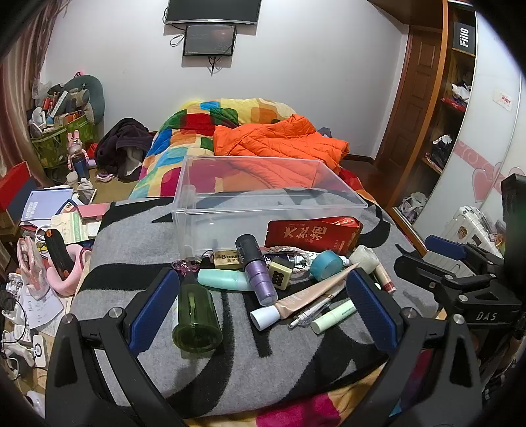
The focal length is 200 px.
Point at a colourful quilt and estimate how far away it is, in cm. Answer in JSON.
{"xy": [197, 121], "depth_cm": 79.5}
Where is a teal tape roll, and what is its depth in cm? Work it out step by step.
Location: (326, 264)
Opposite edges: (310, 272), (340, 257)
Apparent size = sqrt((340 - 310)^2 + (272 - 257)^2) = 34 px
Physical size ≈ 3.9 cm
Depth = focal length * physical size / apparent size = 200 * 3.9 / 34 = 22.9 cm
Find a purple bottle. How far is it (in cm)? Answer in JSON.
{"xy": [258, 273], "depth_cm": 19.6}
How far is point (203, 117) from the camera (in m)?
0.81
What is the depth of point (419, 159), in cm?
114.8
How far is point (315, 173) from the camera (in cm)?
39.8
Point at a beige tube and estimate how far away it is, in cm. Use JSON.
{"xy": [309, 296], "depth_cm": 19.2}
